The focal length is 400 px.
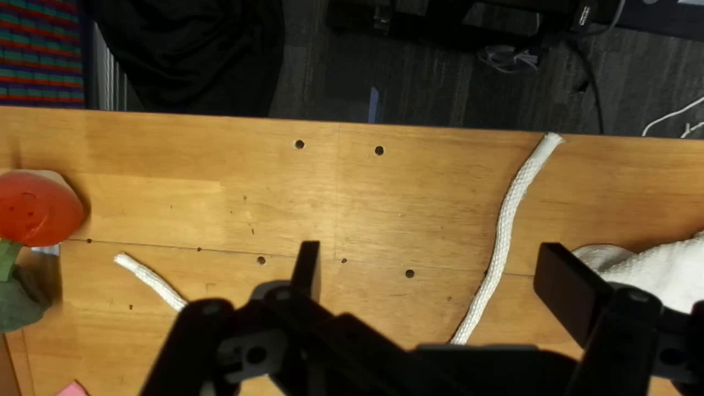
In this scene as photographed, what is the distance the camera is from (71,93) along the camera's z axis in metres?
1.071

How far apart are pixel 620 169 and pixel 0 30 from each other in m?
1.202

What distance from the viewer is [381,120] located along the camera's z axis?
113.5cm

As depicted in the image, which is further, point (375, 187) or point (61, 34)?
point (61, 34)

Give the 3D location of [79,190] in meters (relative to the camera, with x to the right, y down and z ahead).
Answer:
(-0.301, -0.011, 0.442)

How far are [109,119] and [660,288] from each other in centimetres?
56.4

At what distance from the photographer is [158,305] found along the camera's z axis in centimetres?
46.1

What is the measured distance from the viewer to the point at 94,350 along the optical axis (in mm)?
482

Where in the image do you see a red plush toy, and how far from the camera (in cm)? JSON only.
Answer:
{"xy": [38, 209], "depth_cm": 39.1}

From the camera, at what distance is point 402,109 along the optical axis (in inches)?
44.15

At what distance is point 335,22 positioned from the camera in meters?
1.085

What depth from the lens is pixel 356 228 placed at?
16.41 inches

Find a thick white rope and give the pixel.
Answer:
[502, 236]

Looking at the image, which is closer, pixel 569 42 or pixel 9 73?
pixel 9 73

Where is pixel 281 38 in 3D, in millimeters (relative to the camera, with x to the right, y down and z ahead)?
(-197, -443, 1103)

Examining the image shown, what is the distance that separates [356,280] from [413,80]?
0.807 m

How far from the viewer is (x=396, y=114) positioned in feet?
3.696

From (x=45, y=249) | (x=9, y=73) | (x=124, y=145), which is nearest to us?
(x=124, y=145)

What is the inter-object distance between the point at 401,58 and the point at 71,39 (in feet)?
2.888
